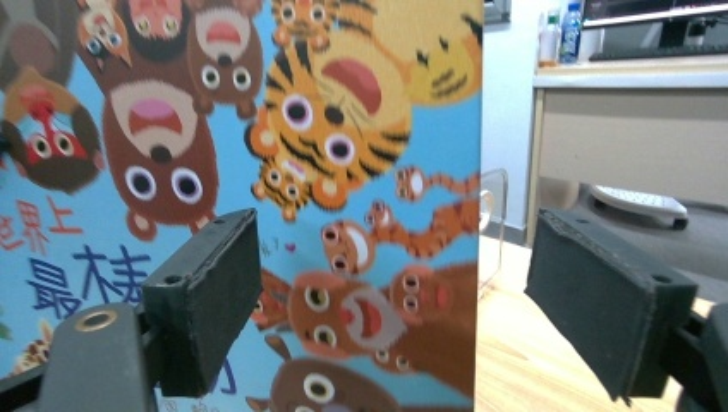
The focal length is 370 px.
<question>Compared with the spot at pixel x=236, y=79, is the desk at x=636, y=112 farther from the camera? (Y/N)</question>
<answer>Y</answer>
<question>Compared with the spot at pixel x=416, y=364, is the spot at pixel x=661, y=191 farther from the camera? (Y/N)</question>
<answer>Y</answer>
<question>Compared with the spot at pixel x=177, y=138, is the spot at pixel x=81, y=333 farther from the camera? (Y/N)</question>
<answer>N</answer>
<question>Depth to the spot at pixel x=382, y=378, please. In mm, please.</question>
<answer>137</answer>
<question>The spot at pixel x=237, y=194 — depth in mm?</question>
<answer>119</answer>
<question>how far the desk at x=636, y=112 from the spot at pixel x=177, y=138
In mm, please.</question>
<answer>1456</answer>
